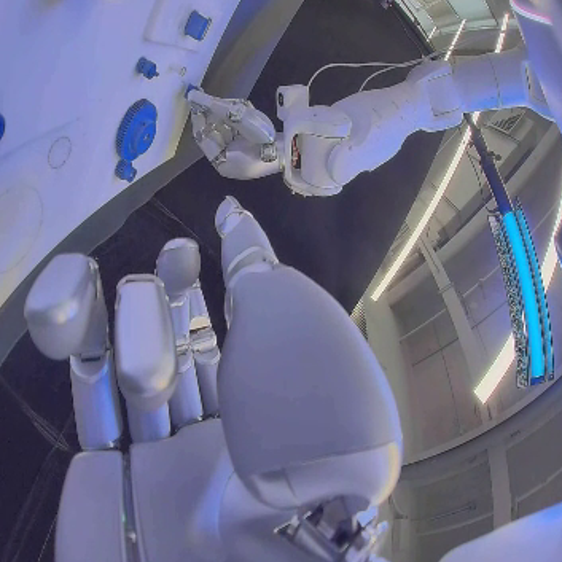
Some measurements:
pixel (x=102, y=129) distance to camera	5.4 inches.
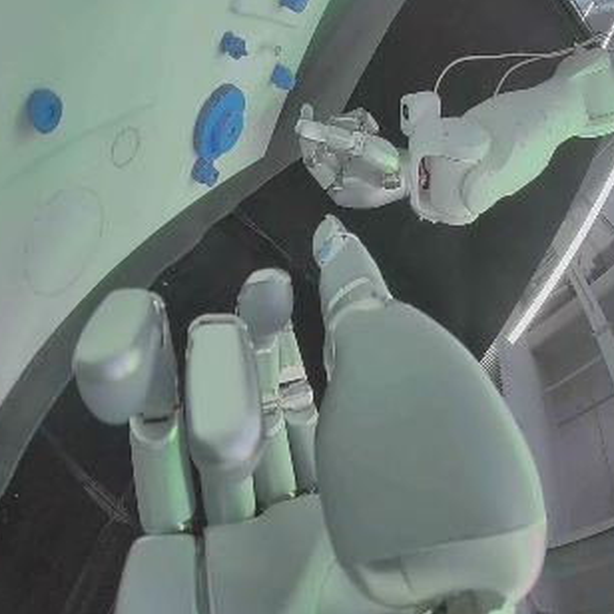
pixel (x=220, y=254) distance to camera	32.2 inches.
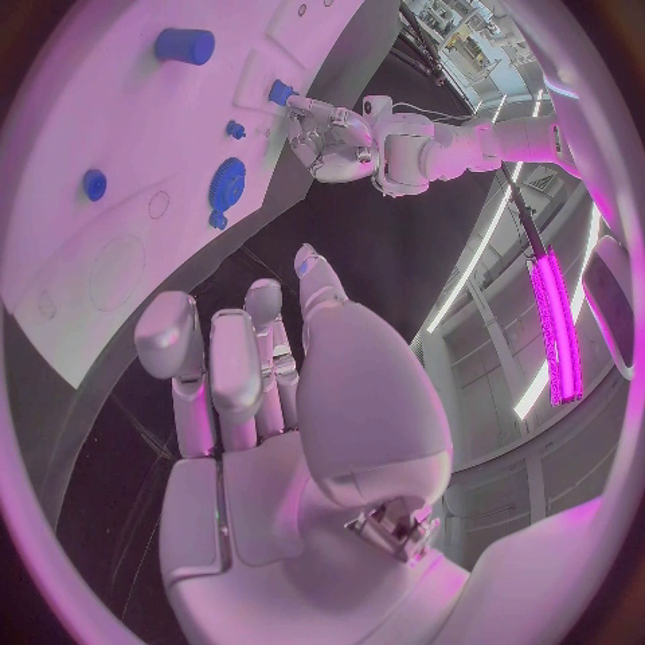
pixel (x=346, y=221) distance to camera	37.8 inches.
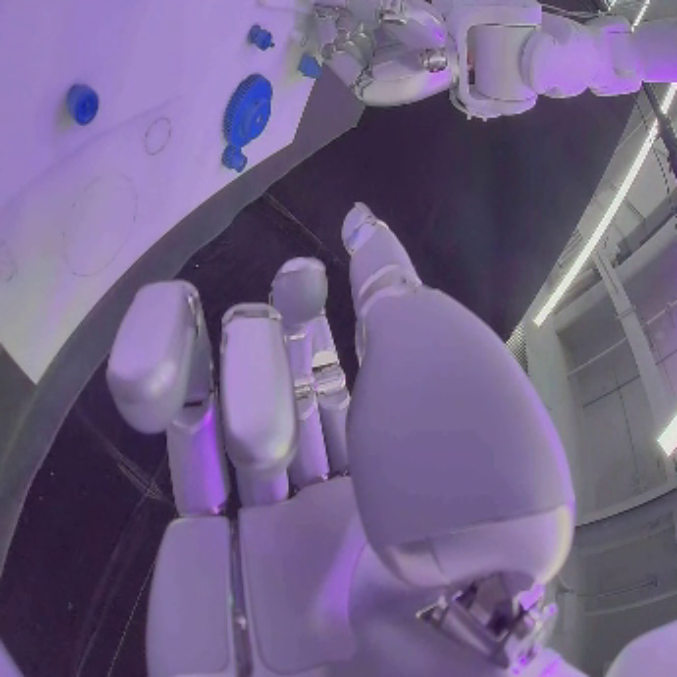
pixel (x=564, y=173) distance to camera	31.5 inches.
